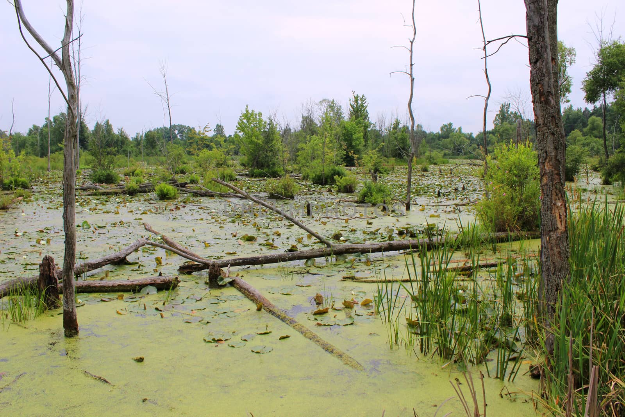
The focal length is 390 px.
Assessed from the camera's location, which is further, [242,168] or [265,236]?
[242,168]

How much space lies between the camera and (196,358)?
96.0 inches

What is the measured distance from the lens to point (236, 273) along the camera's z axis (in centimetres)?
437

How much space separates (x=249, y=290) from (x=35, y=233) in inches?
207

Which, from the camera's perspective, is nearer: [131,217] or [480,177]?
[480,177]

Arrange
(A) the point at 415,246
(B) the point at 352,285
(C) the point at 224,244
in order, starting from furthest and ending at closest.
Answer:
1. (C) the point at 224,244
2. (A) the point at 415,246
3. (B) the point at 352,285

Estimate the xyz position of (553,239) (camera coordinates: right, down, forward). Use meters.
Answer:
(1.17, 0.15, 1.90)

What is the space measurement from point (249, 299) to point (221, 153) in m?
17.6

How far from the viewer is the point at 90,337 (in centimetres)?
275

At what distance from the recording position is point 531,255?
4340 mm

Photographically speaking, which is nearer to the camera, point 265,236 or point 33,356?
point 33,356

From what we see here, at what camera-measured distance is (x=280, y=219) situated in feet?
27.1

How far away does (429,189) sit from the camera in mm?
14164

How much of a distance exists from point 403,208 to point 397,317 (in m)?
7.45

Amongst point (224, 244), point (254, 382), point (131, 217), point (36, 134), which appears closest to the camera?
point (254, 382)

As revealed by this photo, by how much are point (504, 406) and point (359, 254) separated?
3.27m

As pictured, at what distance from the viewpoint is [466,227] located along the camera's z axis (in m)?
5.11

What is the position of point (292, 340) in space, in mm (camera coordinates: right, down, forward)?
(-135, 904, 2670)

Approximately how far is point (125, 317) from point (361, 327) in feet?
6.16

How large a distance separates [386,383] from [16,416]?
1.83 m

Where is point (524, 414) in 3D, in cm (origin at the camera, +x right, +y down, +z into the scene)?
(97, 94, 179)

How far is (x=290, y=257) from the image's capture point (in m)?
4.46

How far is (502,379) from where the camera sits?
203cm
